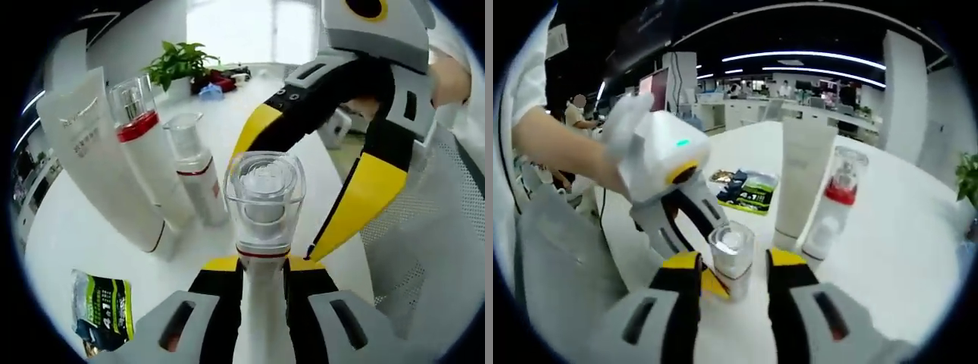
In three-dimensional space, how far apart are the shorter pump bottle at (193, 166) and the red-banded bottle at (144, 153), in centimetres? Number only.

4.6

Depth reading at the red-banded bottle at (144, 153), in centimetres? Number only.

10.4

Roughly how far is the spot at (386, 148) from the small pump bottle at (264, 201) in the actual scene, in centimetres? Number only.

5.3

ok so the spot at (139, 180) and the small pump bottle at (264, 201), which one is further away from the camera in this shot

spot at (139, 180)

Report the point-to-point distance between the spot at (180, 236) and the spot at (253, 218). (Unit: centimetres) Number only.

14.3

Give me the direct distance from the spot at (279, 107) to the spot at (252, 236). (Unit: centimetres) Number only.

7.0

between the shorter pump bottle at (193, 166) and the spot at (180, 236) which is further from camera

spot at (180, 236)

